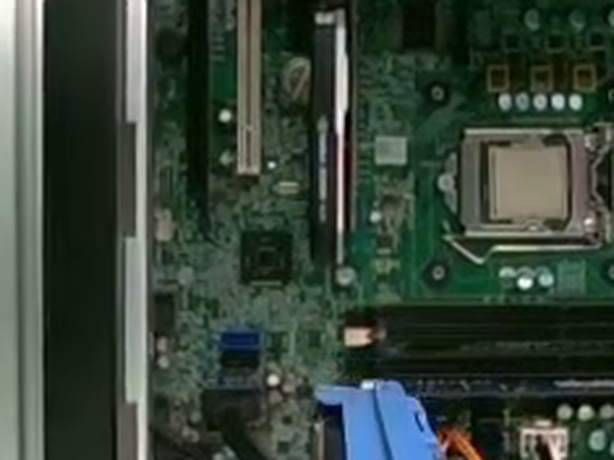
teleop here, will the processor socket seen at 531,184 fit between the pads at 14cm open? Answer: Yes
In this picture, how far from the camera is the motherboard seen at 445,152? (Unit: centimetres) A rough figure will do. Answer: About 43cm.
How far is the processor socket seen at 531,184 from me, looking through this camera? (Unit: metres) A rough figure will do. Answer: About 0.43m from the camera.
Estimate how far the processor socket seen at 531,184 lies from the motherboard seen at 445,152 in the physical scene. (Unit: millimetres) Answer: 38mm
